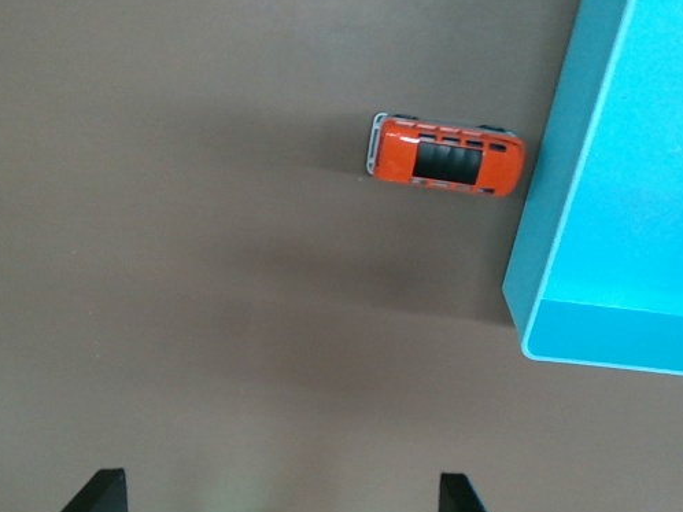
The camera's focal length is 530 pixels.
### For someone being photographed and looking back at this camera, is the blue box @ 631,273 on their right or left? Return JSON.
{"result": "left"}

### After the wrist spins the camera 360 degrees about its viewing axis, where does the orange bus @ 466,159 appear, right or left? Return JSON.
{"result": "right"}

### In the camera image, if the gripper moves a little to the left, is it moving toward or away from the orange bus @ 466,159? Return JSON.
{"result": "away from"}

